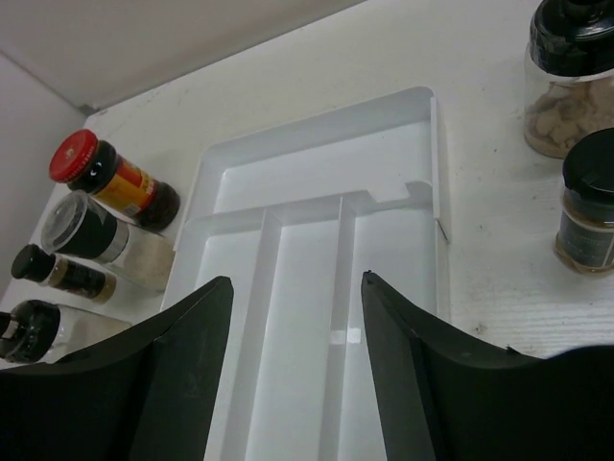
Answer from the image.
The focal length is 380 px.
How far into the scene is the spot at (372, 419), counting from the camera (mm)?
269 millimeters
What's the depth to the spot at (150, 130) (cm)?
62.0 centimeters
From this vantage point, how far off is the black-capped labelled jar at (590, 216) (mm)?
187 millimeters
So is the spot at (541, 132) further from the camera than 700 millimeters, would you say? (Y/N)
N
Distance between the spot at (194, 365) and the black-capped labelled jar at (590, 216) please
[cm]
19.7 centimeters
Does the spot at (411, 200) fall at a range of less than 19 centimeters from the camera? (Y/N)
N
